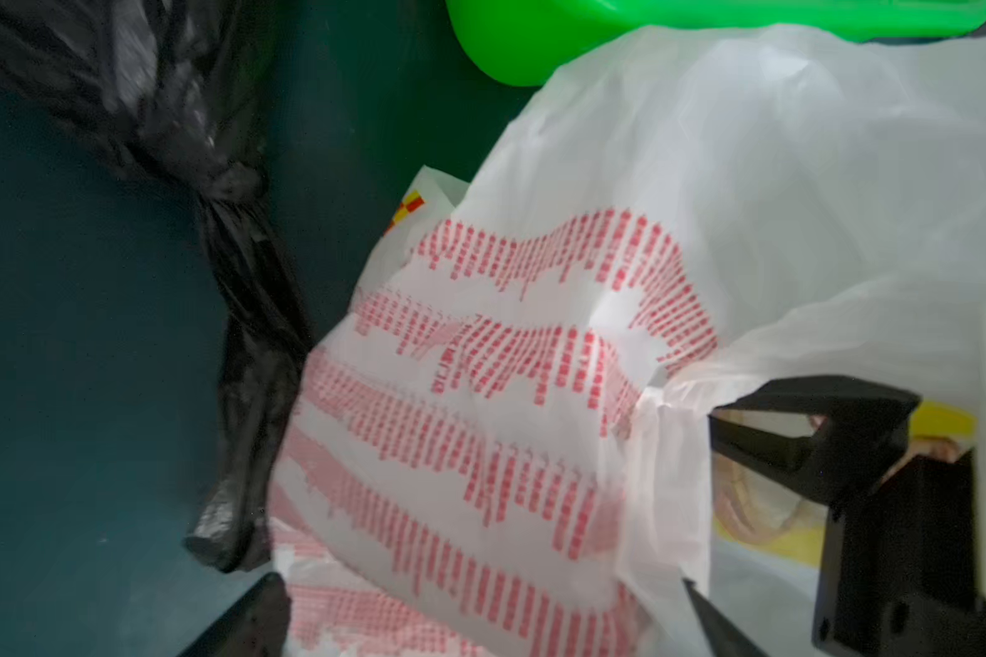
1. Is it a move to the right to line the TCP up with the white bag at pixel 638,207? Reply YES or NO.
YES
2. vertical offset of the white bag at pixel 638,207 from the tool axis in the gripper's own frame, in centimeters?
up 7.5
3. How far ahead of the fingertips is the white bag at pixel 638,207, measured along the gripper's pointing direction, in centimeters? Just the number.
3.6
